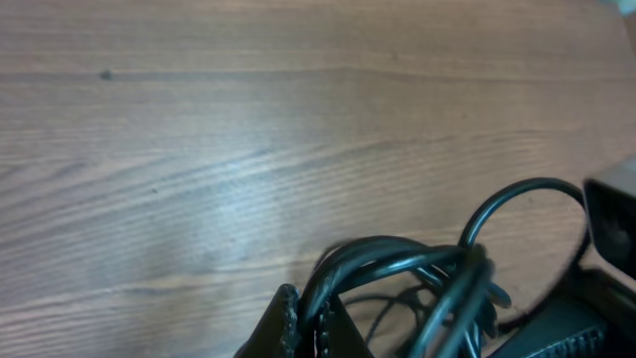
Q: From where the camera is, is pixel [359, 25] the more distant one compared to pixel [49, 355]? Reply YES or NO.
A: YES
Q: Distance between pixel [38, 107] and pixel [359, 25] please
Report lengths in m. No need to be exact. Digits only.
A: 0.38
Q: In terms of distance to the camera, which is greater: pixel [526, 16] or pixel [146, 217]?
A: pixel [526, 16]
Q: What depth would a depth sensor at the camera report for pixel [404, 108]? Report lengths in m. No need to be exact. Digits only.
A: 0.47
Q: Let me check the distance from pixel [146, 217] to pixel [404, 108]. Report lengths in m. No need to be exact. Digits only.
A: 0.34
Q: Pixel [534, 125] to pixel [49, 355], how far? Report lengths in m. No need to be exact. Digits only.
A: 0.67
